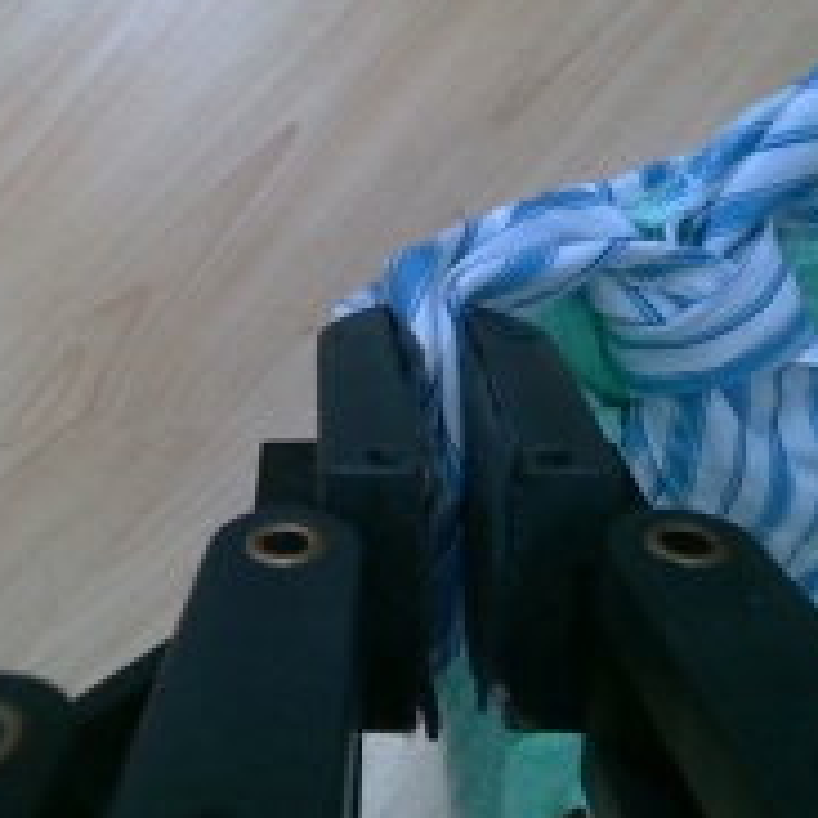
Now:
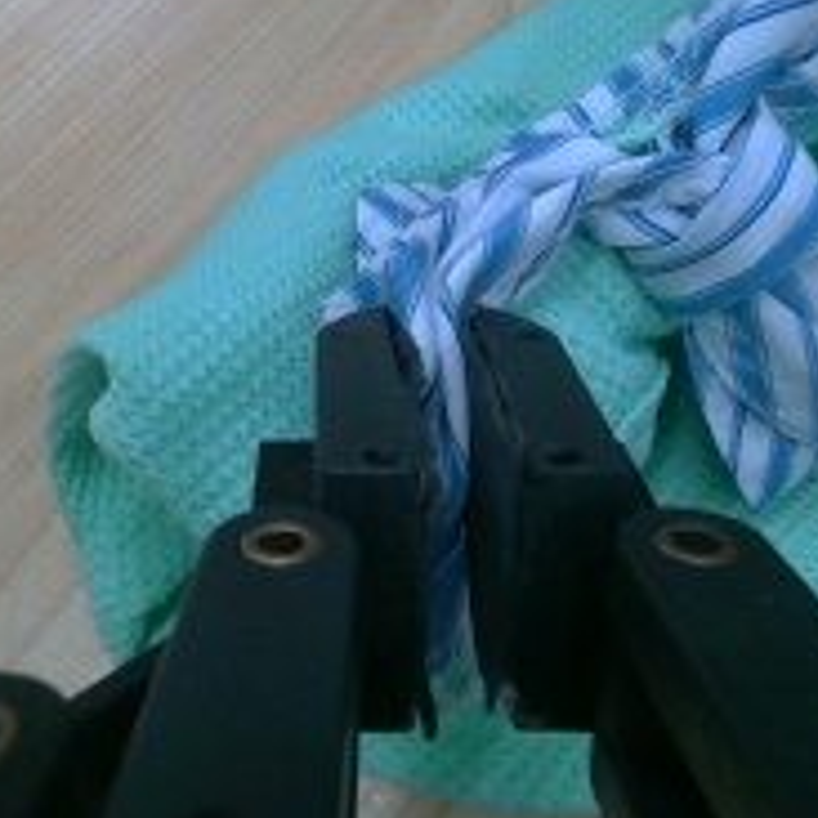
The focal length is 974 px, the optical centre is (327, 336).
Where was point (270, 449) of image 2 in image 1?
on the gripper
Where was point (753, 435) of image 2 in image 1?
out of view
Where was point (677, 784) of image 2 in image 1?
on the gripper
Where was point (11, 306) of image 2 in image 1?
hidden
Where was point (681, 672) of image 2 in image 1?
on the gripper
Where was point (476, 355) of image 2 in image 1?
on the gripper
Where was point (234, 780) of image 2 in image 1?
on the gripper
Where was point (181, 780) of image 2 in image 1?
on the gripper
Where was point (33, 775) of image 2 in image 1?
on the gripper
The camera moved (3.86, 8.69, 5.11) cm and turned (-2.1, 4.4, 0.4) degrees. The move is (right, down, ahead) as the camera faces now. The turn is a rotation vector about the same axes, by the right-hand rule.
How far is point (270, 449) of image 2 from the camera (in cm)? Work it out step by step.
Match in image 1: it moves with the camera, so can't triangulate
Depth ≈ 9.1 cm
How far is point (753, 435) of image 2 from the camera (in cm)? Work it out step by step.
Match in image 1: out of view, so can't triangulate
Depth ≈ 12.4 cm
